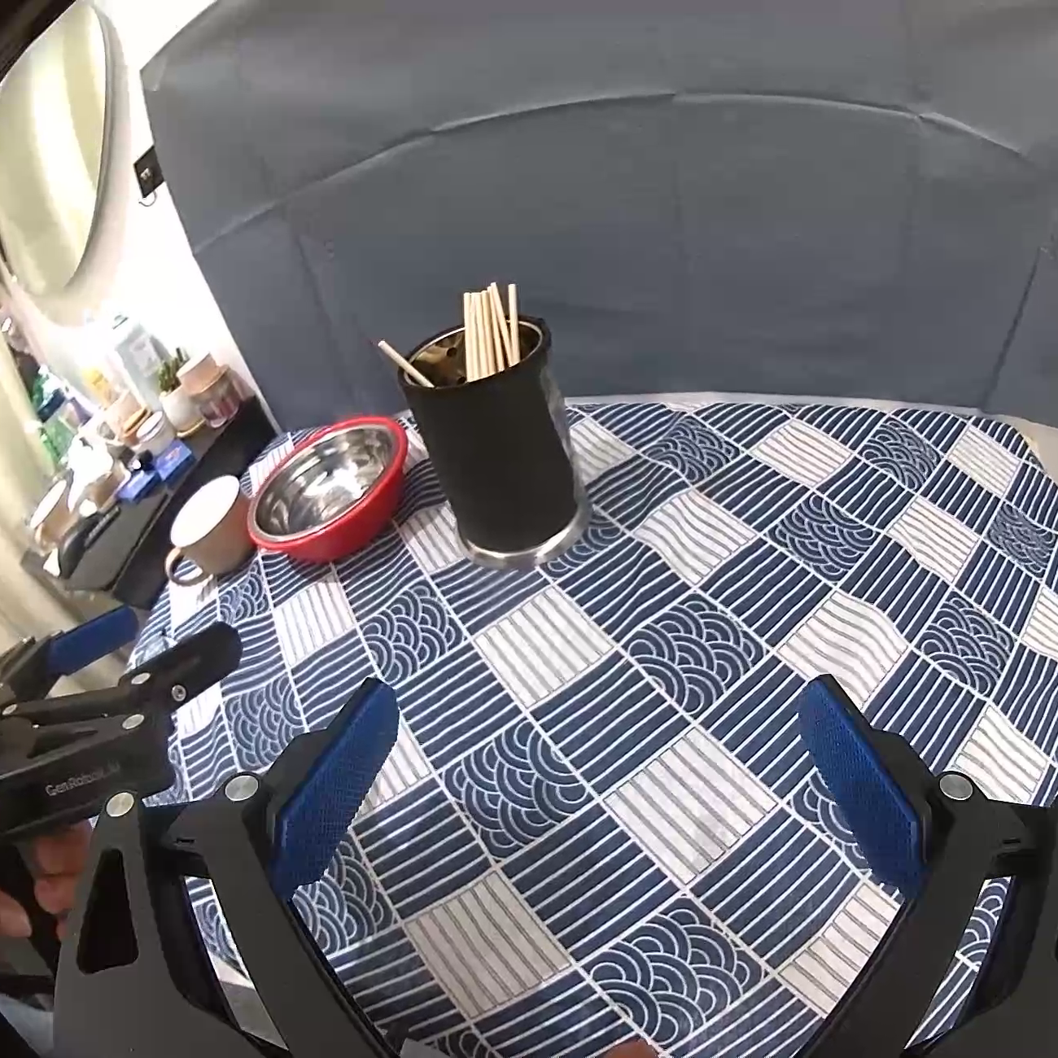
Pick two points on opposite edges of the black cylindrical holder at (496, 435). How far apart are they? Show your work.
Actual size ≈ 9.8 cm
Opposite edges: (431, 460), (566, 431)
Size in the image = √((566 - 431)² + (460 - 431)²) = 138 px
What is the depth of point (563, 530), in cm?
40.4
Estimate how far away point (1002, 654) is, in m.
0.27
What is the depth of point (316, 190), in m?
0.36
